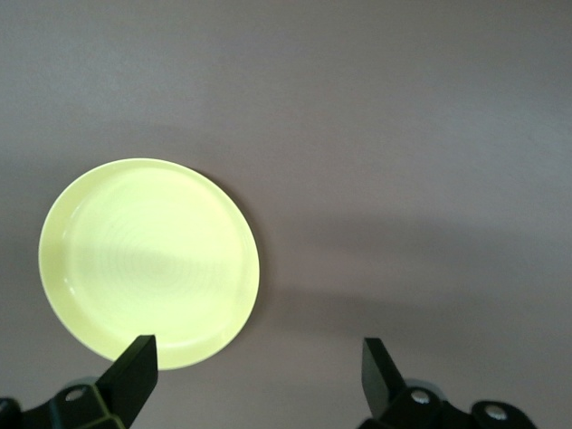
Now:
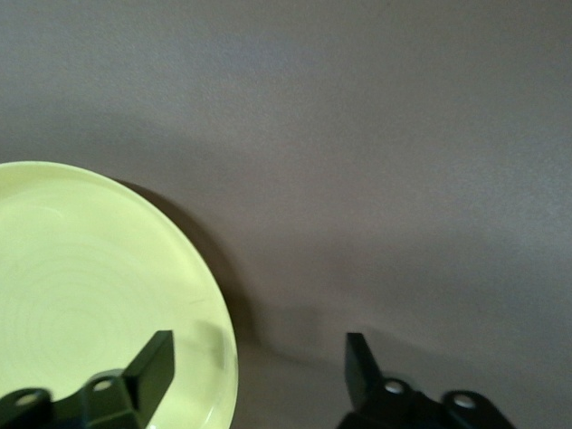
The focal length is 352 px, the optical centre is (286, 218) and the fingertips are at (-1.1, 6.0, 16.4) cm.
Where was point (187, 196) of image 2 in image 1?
[212, 167]
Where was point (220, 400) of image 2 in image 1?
[243, 300]
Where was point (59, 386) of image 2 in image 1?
[149, 294]
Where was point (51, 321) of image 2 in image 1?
[139, 255]
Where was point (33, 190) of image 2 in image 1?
[122, 177]
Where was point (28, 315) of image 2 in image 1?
[124, 253]
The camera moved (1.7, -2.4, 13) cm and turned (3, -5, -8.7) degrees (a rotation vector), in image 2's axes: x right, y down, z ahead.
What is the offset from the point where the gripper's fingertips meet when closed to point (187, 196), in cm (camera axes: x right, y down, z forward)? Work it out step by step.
Same point in image 1: (212, 167)
Lens distortion: small
Corrected for the turn = (212, 167) rotated by (-3, 5, 8.7) degrees = (251, 178)
Parallax in x = 251 - 187 = 64 px
Pixels from centre = 251 - 286 = -35 px
Depth = (focal length * move right - pixels from centre * move ahead) / parallax = (352 * 1.7 - (-35) * 13) / 64 = (598.4 - (-455)) / 64 = 1053.4 / 64 = 16.5 cm
Right of the camera = (x - centre x) * depth / focal length = (187 - 286) * 16.5 / 352 = -4.6 cm
Down from the camera = (y - centre y) * depth / focal length = (196 - 218) * 16.5 / 352 = -1.0 cm
Offset = (right, down, depth) - fingertips = (-4.6, -1.0, 16.5) - (-1.1, 6.0, 16.4) = (-3.5, -7.0, 0.1) cm
Is that point where the fingertips would close? no
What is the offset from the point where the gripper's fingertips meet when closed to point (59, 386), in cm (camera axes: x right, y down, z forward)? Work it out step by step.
Same point in image 1: (149, 294)
Lens distortion: small
Corrected for the turn = (149, 294) rotated by (-3, 5, 8.7) degrees = (171, 292)
Parallax in x = 171 - 59 = 112 px
Pixels from centre = 171 - 286 = -115 px
Depth = (focal length * move right - pixels from centre * move ahead) / parallax = (352 * 1.7 - (-115) * 13) / 112 = (598.4 - (-1495)) / 112 = 2093.4 / 112 = 18.7 cm
Right of the camera ~ -12.2 cm
Down from the camera ~ 9.1 cm
Offset = (right, down, depth) - fingertips = (-12.2, 9.1, 18.7) - (-1.1, 6.0, 16.4) = (-11.1, 3.1, 2.3) cm
Is that point where the fingertips would close? no
